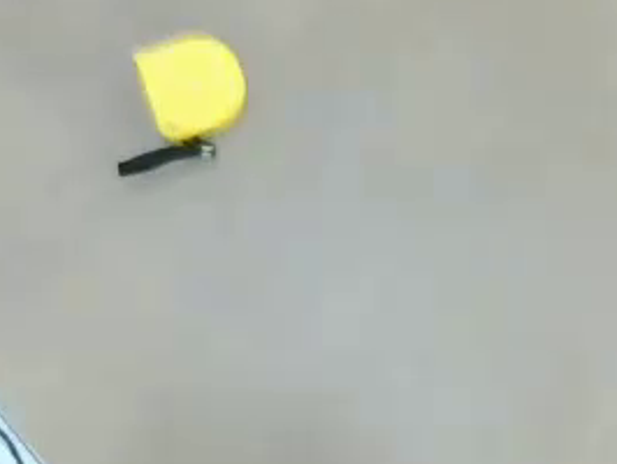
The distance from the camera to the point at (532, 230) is 49.9cm.
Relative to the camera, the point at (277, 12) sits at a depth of 51.5cm.
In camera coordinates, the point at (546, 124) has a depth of 51.1cm.
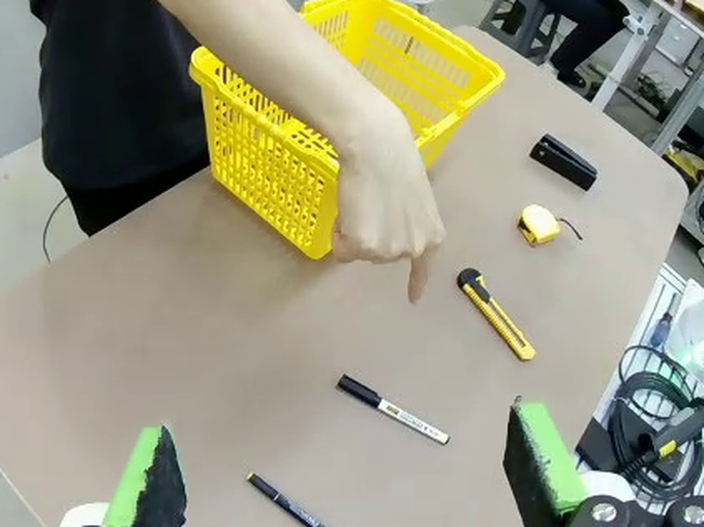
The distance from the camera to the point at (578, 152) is 104.2cm.
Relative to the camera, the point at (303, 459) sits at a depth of 59.3cm.
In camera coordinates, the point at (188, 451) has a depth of 56.4cm.
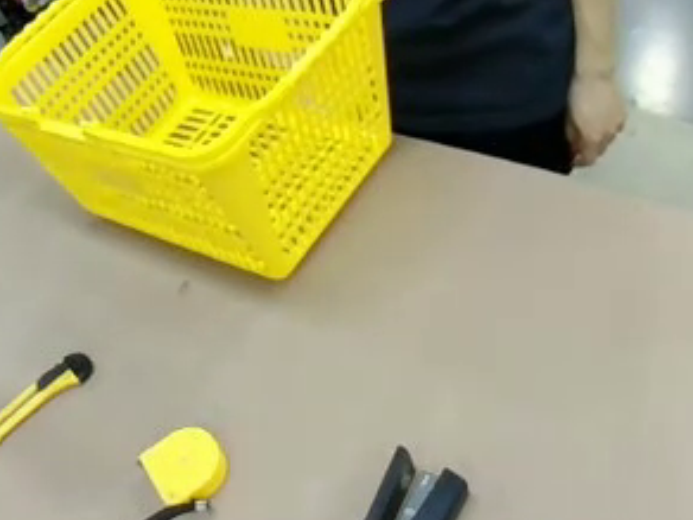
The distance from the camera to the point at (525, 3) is 88.0cm.
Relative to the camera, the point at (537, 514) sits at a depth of 54.8cm.
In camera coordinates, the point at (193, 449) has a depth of 62.9cm.
